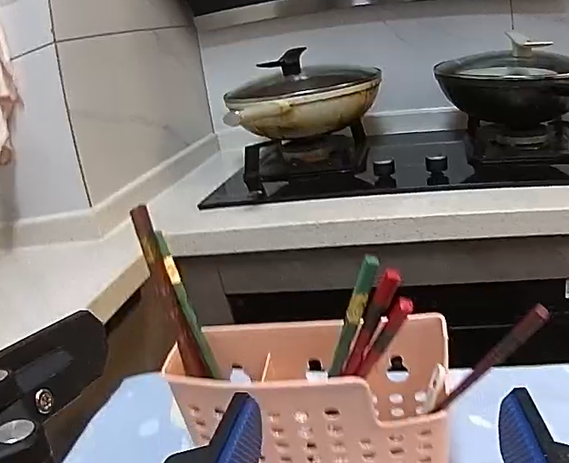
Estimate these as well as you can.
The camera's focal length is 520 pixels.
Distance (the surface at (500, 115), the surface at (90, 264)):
76 cm
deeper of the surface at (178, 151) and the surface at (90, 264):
The surface at (178, 151)
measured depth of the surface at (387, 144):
114 cm
